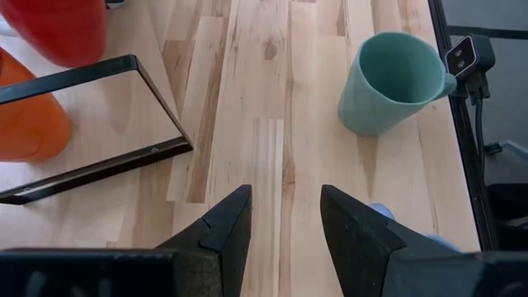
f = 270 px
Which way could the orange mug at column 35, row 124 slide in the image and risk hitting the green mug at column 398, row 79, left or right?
right

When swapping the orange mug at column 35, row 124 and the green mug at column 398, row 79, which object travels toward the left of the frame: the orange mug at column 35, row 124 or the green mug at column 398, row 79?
the green mug

